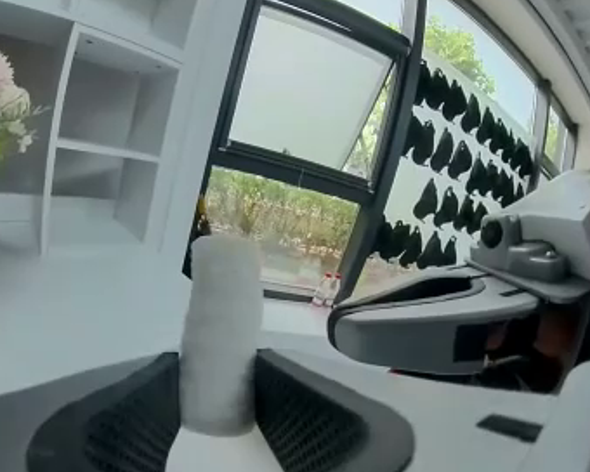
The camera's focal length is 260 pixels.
the surface at (294, 181) distance from lens (feet)	4
the cylinder located at (222, 314) to the surface at (297, 228) straight line (feet)	5
front-most of the surface at (367, 85), the cylinder located at (222, 314)	cylinder located at (222, 314)
estimated depth of the surface at (261, 214) (feet)	5
nearer of the surface at (297, 228) and the surface at (42, 292)	surface at (42, 292)
the surface at (396, 160) depth value (feet)	5
point-to-point distance the surface at (224, 339)–the surface at (396, 160) (feet)	5
point-to-point distance the surface at (294, 181)–the surface at (42, 292) (feet)	4
